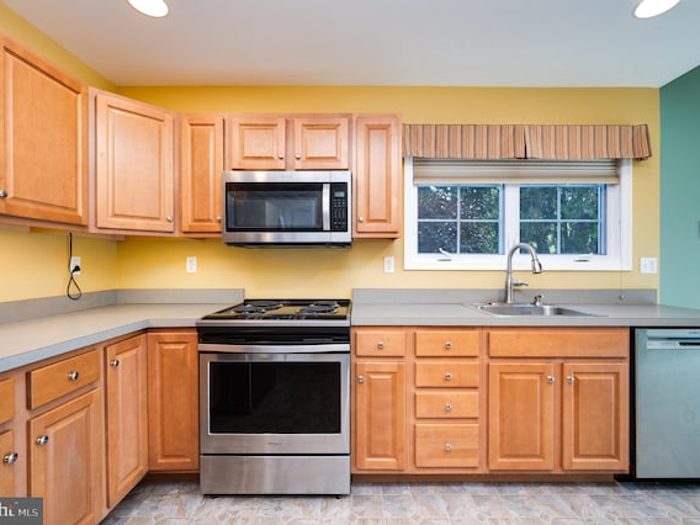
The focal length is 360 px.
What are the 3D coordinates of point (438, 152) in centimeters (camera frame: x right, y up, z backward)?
(58, 72, -236)

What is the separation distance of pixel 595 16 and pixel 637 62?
64 cm

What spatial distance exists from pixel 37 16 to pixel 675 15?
3.15 m

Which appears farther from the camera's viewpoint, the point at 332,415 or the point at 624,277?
the point at 624,277

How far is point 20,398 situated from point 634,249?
3.32 metres

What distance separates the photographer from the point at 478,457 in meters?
1.92

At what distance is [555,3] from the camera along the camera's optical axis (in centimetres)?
169

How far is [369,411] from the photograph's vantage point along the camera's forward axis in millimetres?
1916

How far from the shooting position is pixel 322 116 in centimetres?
215

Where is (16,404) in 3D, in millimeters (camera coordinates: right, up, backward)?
(-1090, -465, -1191)

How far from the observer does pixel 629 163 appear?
2.43m

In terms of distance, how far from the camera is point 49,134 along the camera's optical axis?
161cm

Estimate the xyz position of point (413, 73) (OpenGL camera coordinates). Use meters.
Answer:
(0.40, 1.20, -2.29)

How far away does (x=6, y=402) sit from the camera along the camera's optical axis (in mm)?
1154

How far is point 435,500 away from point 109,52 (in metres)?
3.06

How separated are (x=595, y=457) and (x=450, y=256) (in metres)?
1.37

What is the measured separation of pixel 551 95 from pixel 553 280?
126cm

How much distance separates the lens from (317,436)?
1.86m

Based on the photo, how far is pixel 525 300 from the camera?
8.03ft

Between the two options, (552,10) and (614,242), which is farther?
(614,242)
